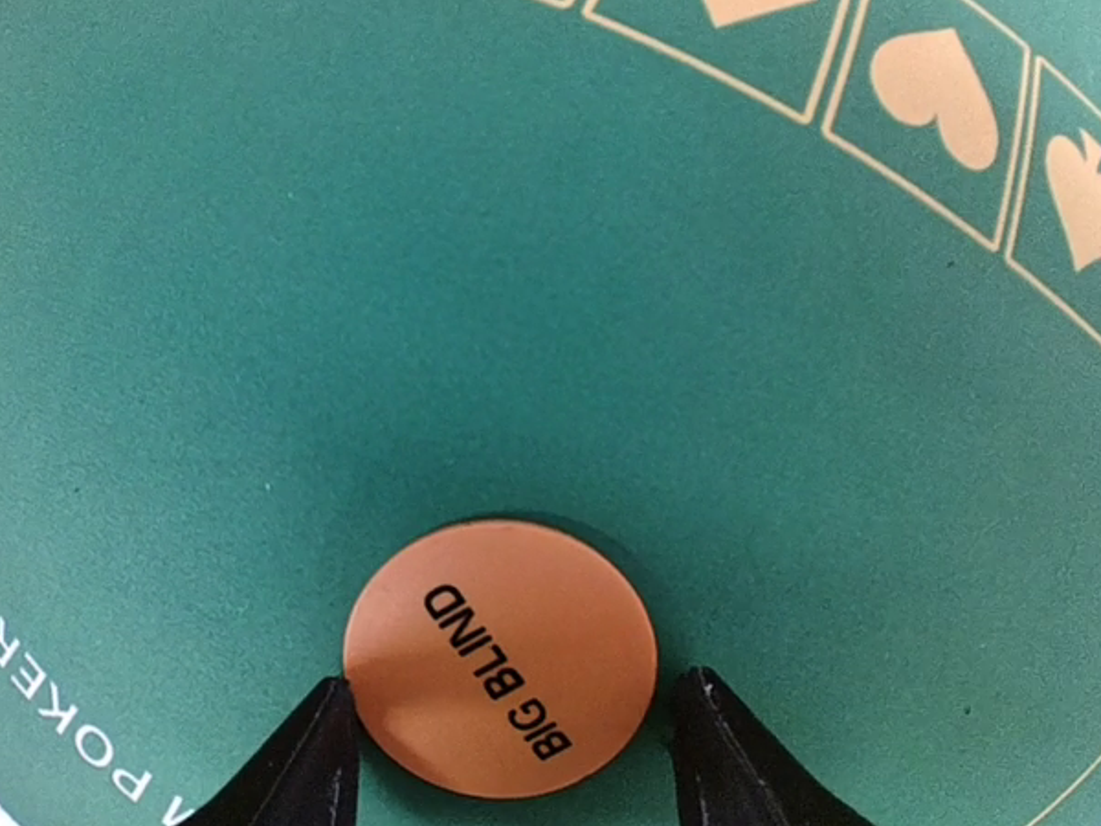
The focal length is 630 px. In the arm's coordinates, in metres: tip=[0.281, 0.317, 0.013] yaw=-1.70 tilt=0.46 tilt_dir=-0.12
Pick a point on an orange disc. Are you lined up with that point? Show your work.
Orange disc: at (500, 648)
Spot straight below the gripper: (518, 709)
Offset right in the image ≈ -0.003 m
Offset up in the image ≈ 0.014 m
Image right, in the arm's axes = (cos(yaw), sin(yaw)) = (cos(-1.70), sin(-1.70)) = (-0.129, -0.992)
Image up, in the arm's axes = (-sin(yaw), cos(yaw)) = (0.992, -0.129)
Move = offset right · image right + offset up · image up = -0.003 · (-0.129, -0.992) + 0.014 · (0.992, -0.129) = (0.014, 0.001) m
Target = tip + move = (0.281, 0.317) + (0.014, 0.001) = (0.295, 0.318) m
Length of the move = √(0.014² + 0.001²) = 0.014 m
Lined up (within 0.02 m)? 0.014 < 0.02, so yes
